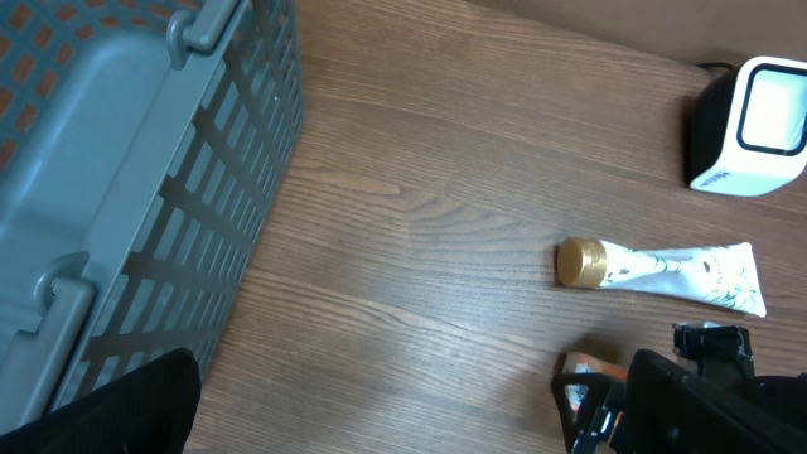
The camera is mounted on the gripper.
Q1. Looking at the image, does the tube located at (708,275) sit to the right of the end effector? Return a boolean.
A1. True

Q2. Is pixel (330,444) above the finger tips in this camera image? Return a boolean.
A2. False

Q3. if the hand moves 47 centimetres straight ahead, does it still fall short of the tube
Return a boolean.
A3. False

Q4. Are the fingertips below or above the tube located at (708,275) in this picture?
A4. Below

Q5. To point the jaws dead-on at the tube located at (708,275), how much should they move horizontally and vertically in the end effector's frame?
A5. Right 28.9 centimetres, then down 13.9 centimetres

